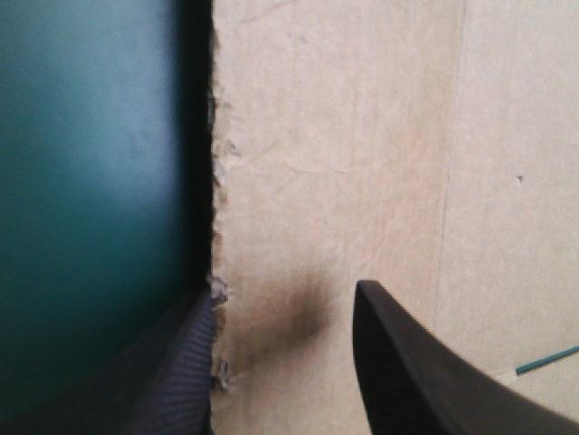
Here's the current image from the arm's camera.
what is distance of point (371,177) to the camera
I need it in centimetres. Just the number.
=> 14.0
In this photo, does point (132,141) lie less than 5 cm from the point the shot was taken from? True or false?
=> False.
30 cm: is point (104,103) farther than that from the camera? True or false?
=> False.
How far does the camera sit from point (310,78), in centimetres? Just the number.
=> 12.2
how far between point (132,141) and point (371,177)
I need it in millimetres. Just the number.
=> 72
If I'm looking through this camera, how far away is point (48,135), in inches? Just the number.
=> 3.9
